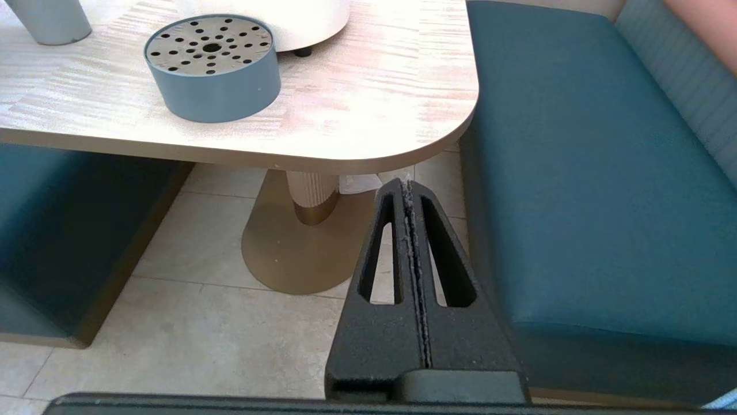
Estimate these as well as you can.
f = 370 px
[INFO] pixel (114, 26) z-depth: 47.1 cm
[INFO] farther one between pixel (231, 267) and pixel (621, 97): pixel (231, 267)
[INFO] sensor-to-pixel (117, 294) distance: 100.5 cm
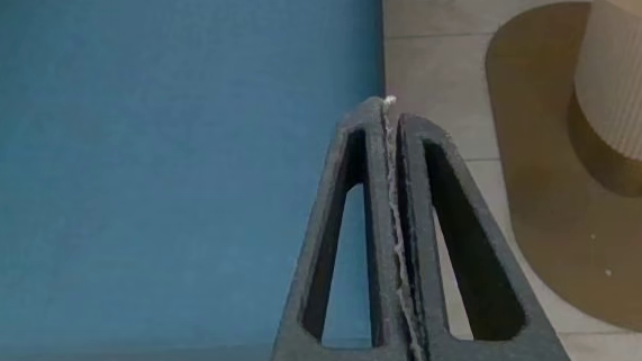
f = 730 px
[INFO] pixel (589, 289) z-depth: 110.4 cm
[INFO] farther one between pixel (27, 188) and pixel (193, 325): pixel (27, 188)
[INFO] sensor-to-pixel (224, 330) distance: 59.1 cm
